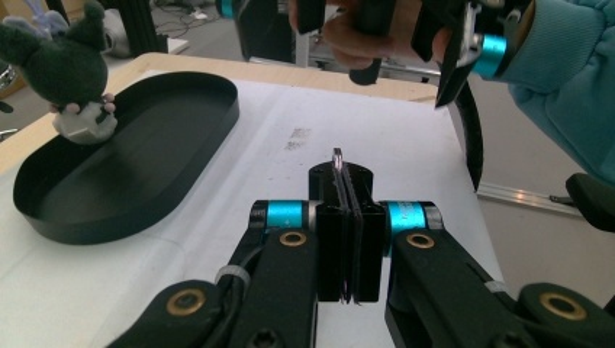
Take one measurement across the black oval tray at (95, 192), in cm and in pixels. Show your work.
Actual size: about 27.8 cm
Edges: (35, 227), (235, 90)
Size in the image = sqrt((235 - 35)^2 + (227 - 90)^2) = 242 px
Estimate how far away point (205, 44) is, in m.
2.448
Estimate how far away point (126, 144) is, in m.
0.380
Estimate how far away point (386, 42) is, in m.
0.213
